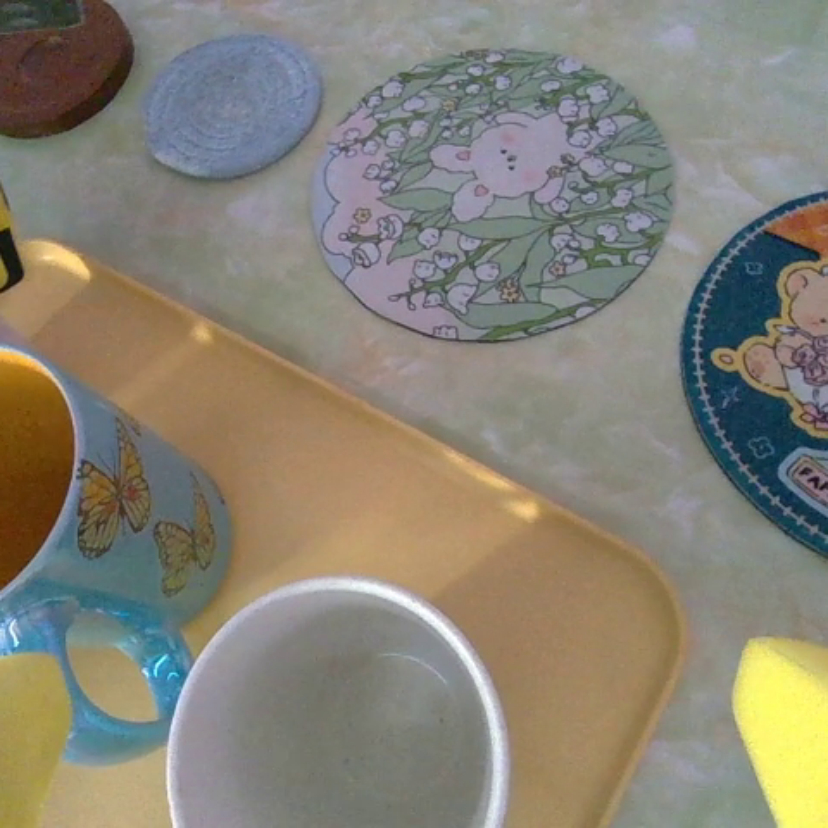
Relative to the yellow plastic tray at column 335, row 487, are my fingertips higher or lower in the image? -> lower
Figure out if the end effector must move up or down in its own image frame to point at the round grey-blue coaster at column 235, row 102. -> up
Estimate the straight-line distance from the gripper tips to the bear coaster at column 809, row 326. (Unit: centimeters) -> 27
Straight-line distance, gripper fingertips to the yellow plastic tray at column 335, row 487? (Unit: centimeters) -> 20
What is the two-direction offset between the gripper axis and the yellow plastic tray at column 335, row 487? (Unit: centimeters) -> left by 2, then down by 8
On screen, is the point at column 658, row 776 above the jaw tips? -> no
